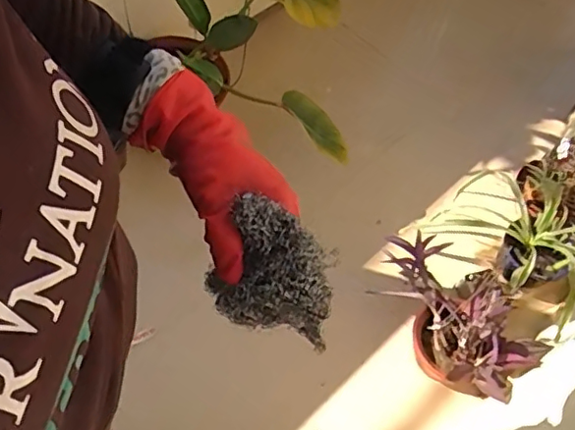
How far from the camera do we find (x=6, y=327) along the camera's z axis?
0.211 metres

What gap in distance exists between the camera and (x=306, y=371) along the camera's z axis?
125.0 centimetres

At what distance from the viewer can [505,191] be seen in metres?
1.410

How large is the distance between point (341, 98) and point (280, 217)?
4.881 ft

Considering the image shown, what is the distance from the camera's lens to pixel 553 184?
1.372 meters

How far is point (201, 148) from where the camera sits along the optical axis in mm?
390

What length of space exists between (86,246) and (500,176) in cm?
132.3

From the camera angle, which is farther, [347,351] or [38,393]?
[347,351]

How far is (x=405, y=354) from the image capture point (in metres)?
1.291

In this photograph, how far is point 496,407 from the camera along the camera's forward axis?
1.197 m

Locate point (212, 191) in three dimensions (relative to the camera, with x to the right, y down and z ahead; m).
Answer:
(-0.049, -0.015, 0.383)

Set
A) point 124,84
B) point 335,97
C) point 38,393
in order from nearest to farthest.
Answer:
point 38,393, point 124,84, point 335,97

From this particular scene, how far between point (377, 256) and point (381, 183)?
714 mm

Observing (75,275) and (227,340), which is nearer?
(75,275)

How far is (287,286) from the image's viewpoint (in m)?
0.386

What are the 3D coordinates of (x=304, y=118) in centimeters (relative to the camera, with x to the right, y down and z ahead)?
(3.7, -21.5, 129.3)

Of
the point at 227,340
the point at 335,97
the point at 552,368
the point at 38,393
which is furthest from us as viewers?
the point at 335,97

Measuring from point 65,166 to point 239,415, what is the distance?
105.4 cm

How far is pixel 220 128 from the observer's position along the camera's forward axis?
0.398m

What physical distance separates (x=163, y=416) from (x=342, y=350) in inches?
15.59

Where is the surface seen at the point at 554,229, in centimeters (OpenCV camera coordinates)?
(58.4, 3.1, 130.6)

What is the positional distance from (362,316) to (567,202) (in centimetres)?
54.3

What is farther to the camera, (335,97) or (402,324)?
(335,97)
